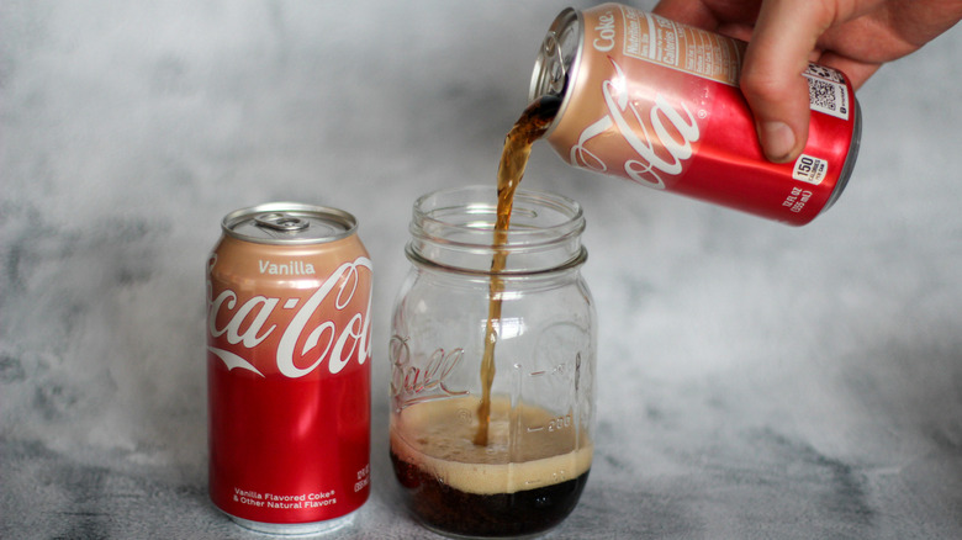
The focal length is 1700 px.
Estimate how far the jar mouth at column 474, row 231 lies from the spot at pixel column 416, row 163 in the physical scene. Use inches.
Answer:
~4.7 inches
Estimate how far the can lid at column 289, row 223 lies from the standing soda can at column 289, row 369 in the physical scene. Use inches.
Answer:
~2.2 inches
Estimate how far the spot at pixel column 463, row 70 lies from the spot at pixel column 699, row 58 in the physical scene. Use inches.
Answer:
~6.2 inches
